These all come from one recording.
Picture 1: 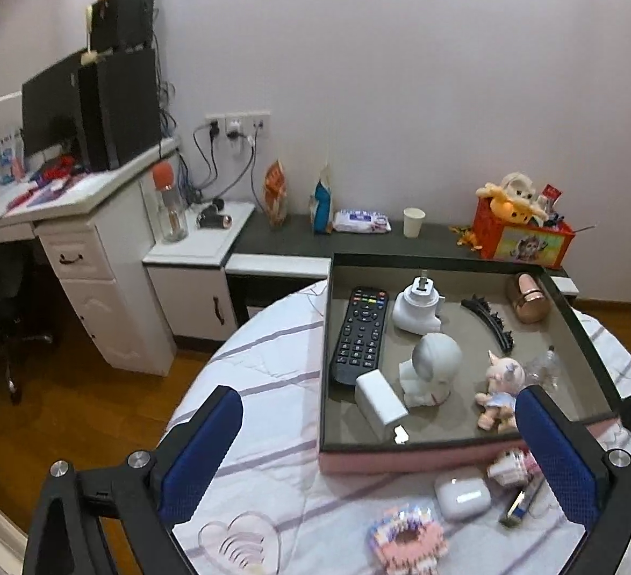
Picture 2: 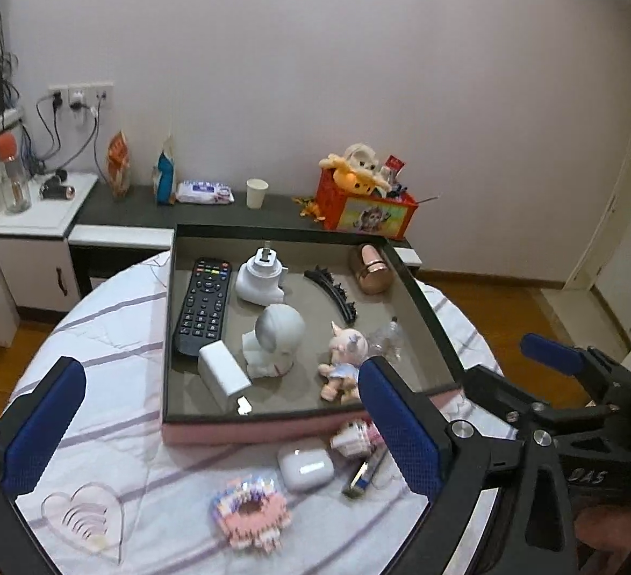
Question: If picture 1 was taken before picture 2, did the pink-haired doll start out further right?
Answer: yes

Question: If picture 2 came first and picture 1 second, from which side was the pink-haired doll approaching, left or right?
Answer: left

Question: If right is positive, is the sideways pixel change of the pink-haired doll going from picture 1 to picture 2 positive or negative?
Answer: negative

